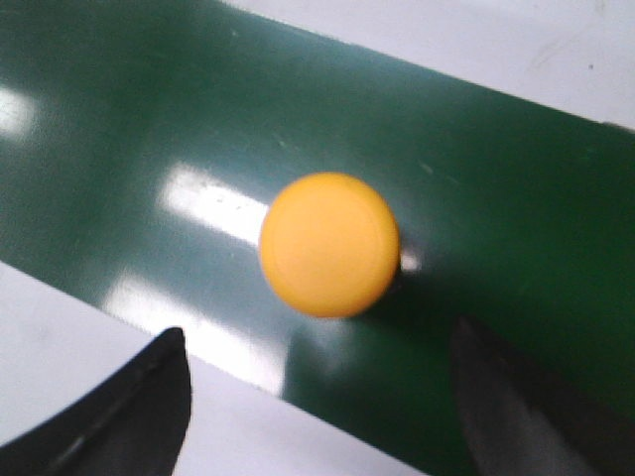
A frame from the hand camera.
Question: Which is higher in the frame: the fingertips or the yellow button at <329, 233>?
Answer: The yellow button at <329, 233> is higher in the frame.

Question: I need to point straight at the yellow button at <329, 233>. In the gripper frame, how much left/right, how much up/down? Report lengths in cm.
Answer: Shift 0.1 centimetres right and 2.7 centimetres up.

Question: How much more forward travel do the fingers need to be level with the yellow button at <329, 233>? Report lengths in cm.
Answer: Something like 1.4 centimetres.

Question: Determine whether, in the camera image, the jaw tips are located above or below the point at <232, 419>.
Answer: In the camera image, the jaw tips are above the point at <232, 419>.

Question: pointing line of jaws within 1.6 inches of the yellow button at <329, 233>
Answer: yes

